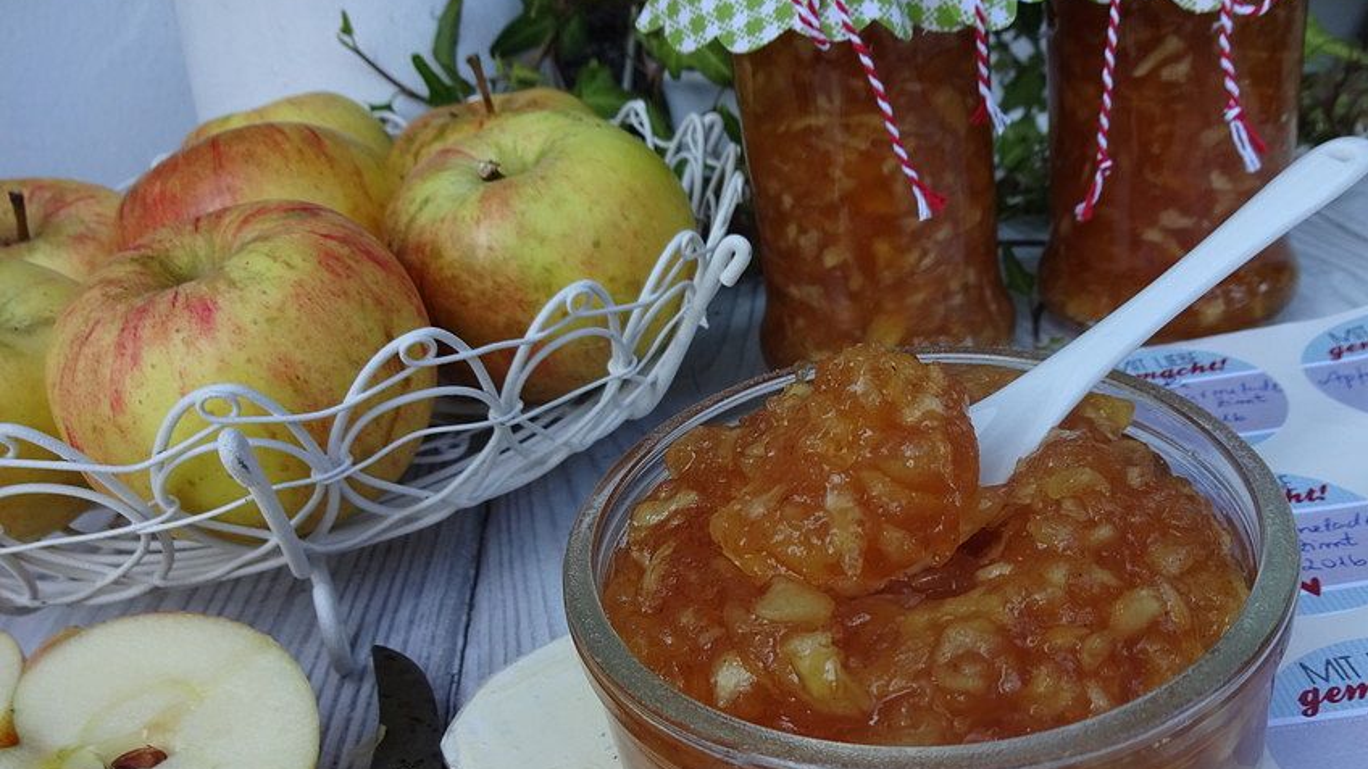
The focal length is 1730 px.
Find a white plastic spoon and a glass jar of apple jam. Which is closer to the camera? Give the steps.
White plastic spoon: at (1159, 305), depth ≈ 31.0 cm
Glass jar of apple jam: at (1165, 155), depth ≈ 39.4 cm
Depths: 31.0 < 39.4
Closer to the camera: white plastic spoon
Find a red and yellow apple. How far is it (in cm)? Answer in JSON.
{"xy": [244, 334], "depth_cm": 33.0}
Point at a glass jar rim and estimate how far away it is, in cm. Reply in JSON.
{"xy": [970, 755], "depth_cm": 23.6}
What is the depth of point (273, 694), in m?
0.30
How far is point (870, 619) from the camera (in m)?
0.26
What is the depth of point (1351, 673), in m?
0.29
